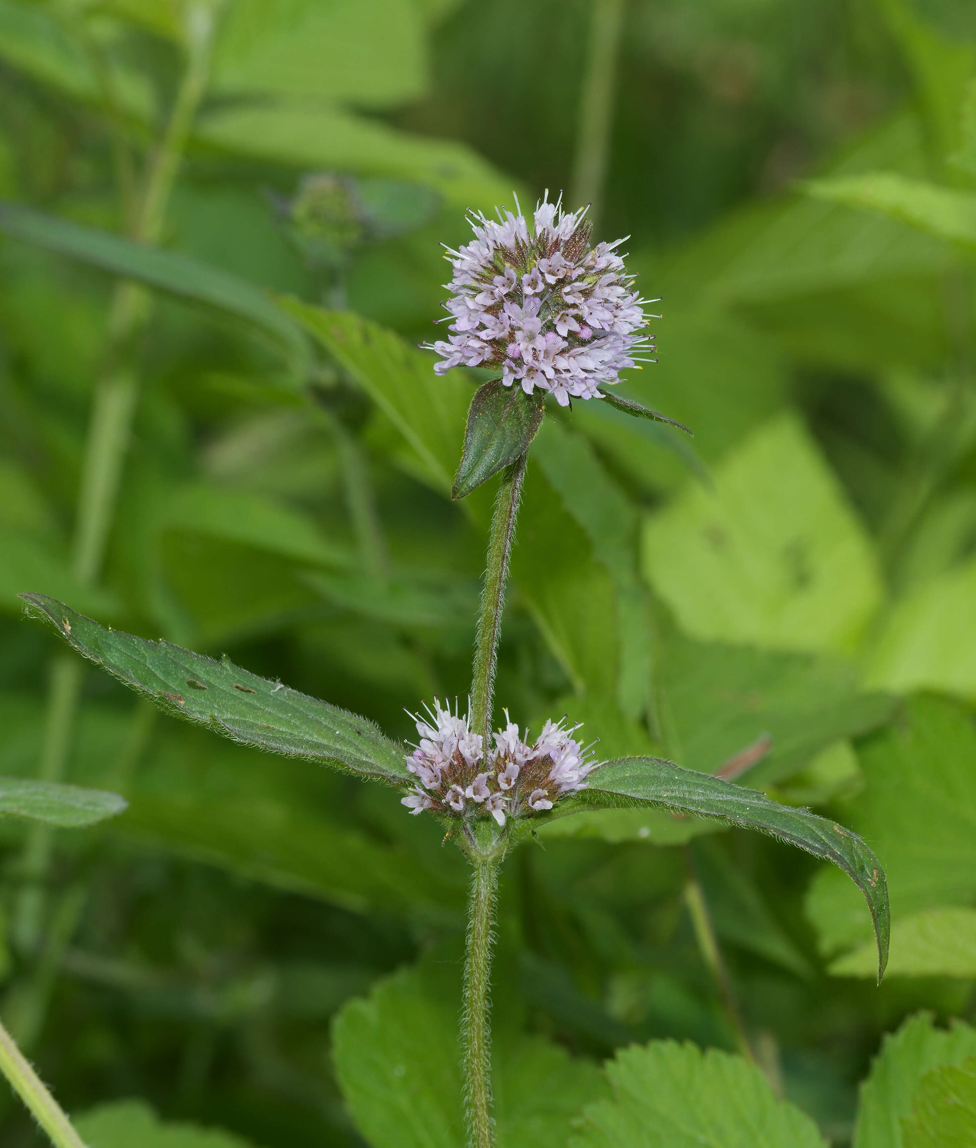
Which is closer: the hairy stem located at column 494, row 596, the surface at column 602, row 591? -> hairy stem located at column 494, row 596
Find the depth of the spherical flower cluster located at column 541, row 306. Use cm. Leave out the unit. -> 17.5
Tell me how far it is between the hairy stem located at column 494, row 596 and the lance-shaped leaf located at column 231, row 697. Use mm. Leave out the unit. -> 26
